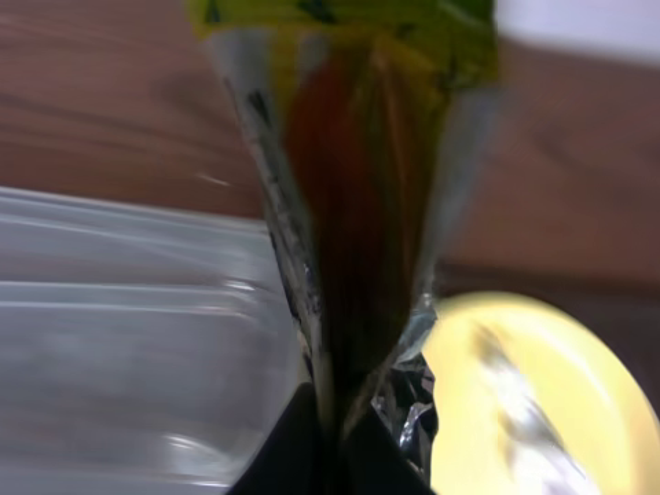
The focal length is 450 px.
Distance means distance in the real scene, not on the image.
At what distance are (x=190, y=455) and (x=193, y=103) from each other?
9.45 inches

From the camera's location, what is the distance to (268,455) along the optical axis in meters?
0.063

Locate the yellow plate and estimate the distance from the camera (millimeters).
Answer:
[542, 400], 283 millimeters

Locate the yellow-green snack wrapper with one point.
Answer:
[349, 180]

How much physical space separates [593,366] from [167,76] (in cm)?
35.9

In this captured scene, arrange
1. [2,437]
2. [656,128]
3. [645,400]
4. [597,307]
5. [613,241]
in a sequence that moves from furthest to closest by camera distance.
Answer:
[656,128] > [613,241] > [597,307] > [645,400] > [2,437]

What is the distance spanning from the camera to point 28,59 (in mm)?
326

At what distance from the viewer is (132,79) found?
331 mm

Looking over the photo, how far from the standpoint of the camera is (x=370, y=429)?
0.231ft

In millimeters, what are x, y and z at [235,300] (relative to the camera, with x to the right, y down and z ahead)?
(-60, 33, 282)

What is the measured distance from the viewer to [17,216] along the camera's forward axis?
0.931 ft

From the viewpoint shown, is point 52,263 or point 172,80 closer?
point 52,263

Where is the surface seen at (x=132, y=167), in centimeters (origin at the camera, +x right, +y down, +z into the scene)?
(-13.7, -5.6, 30.7)

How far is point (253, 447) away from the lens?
25.4 centimetres

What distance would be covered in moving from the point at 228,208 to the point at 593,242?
0.267 metres

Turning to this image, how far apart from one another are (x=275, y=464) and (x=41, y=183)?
12.11 inches

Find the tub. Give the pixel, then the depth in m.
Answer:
(62,345), 0.261 m

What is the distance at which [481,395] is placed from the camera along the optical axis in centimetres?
28.1

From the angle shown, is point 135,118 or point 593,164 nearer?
point 135,118

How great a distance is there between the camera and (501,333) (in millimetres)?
287
